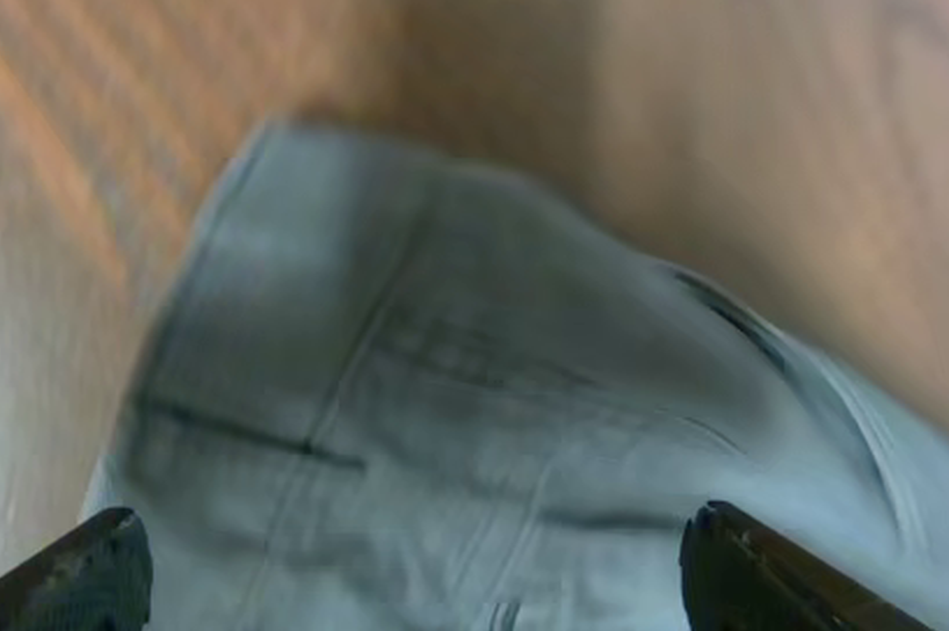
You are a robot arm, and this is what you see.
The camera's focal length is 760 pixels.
The grey cloth seen at (460,395) is how far from the camera? Give it in centimetres. Reply in plain English. Looks like 19.9 cm.
Do we move right or left to line up with the grey cloth seen at (460,395)? Reply in plain English. The grey cloth seen at (460,395)? right.
